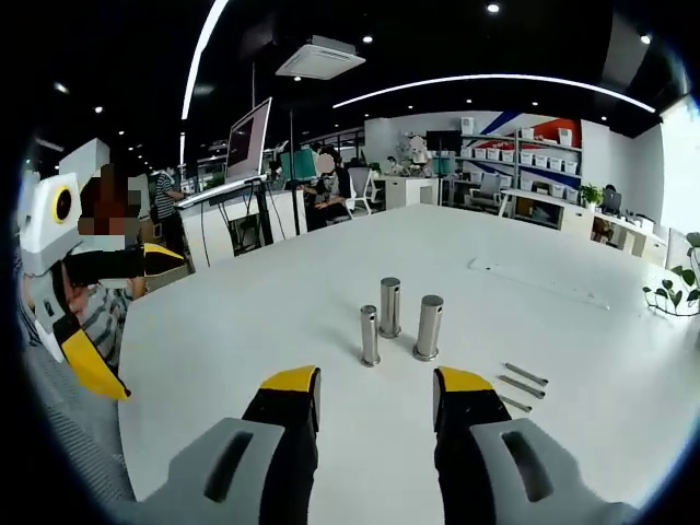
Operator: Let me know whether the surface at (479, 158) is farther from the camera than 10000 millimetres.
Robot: no
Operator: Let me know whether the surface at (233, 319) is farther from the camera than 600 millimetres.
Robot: no
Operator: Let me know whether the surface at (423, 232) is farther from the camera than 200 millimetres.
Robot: yes
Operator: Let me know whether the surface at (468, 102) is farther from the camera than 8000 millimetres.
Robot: no
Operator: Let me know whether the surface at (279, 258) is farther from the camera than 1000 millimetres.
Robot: no
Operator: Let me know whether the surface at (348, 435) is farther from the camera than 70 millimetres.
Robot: yes
